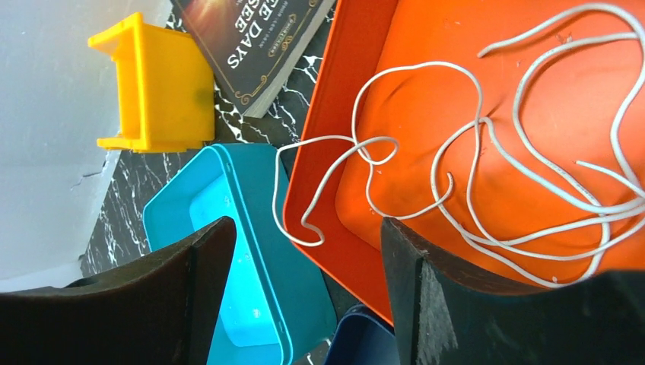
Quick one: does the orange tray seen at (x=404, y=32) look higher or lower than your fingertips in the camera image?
The orange tray seen at (x=404, y=32) is higher in the camera image.
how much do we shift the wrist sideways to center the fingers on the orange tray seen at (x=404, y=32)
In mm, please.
The TCP must translate sideways to align with the orange tray seen at (x=404, y=32), by 60 mm to the right.
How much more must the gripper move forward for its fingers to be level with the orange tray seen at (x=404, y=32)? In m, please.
Only counting the approach direction, the orange tray seen at (x=404, y=32) is forward of the fingertip plane by 0.123 m.
